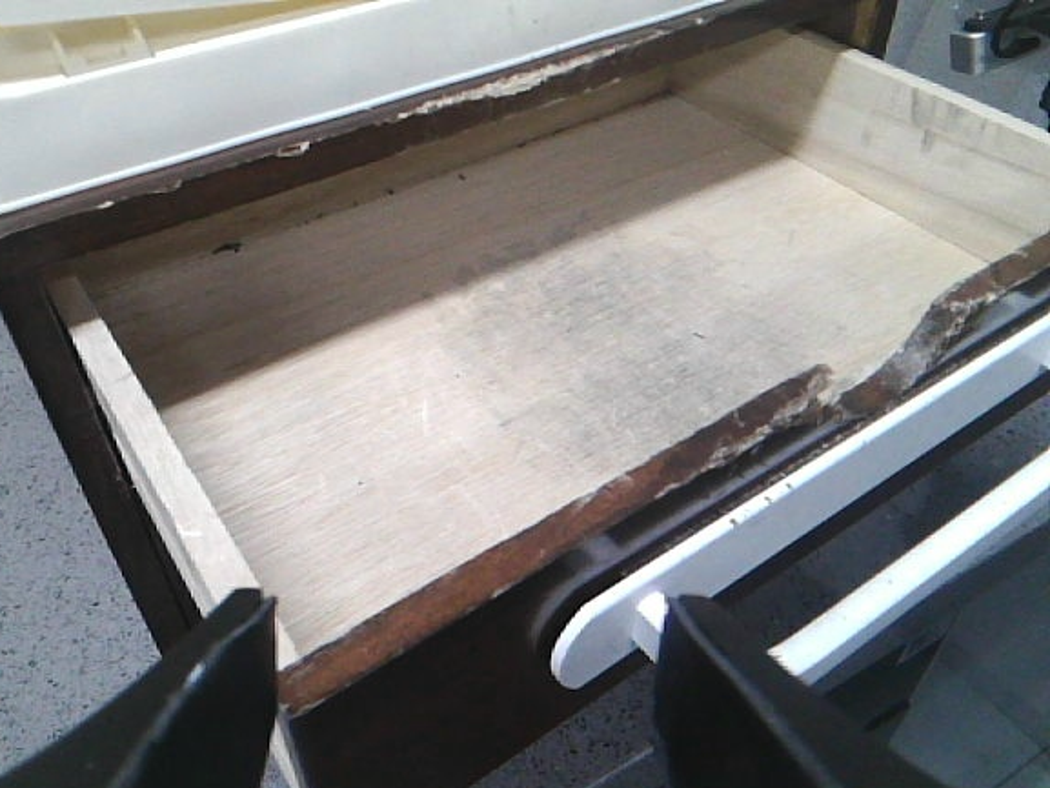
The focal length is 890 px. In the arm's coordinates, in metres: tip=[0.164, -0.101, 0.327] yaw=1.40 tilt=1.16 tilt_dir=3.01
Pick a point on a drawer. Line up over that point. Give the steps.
Drawer: pixel (417, 392)
Spot straight below the gripper: below the image
Gap right in the image ≈ -0.024 m
Gap up in the image ≈ 0.160 m
Image right, in the arm's axes = (cos(yaw), sin(yaw)) = (cos(1.40), sin(1.40)) = (0.170, 0.985)
Image up, in the arm's axes = (-sin(yaw), cos(yaw)) = (-0.985, 0.170)
Move = gap right · image right + gap up · image up = -0.024 · (0.170, 0.985) + 0.160 · (-0.985, 0.170) = (-0.162, 0.004) m
New position = tip + move = (0.164, -0.101) + (-0.162, 0.004) = (0.002, -0.097) m
Length of the move = √((-0.162)² + 0.004²) = 0.162 m
Lined up before moving (within 0.02 m)? 0.162 ≥ 0.02, so no
